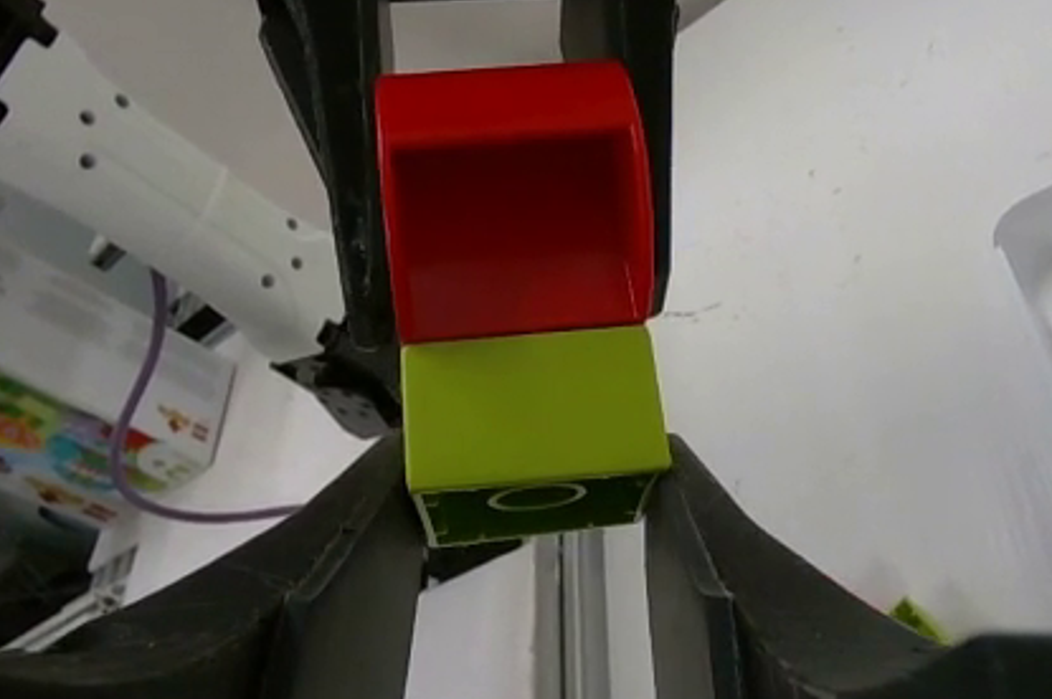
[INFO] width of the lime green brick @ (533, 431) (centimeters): 3.1
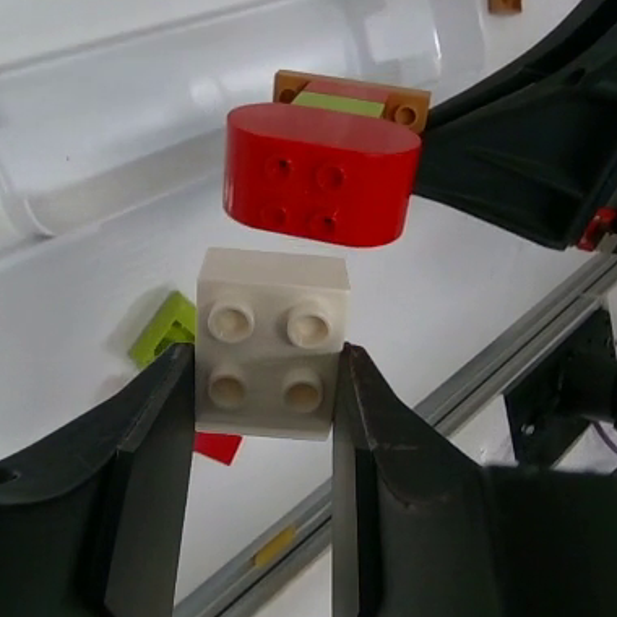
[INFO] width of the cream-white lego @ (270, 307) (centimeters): 3.1
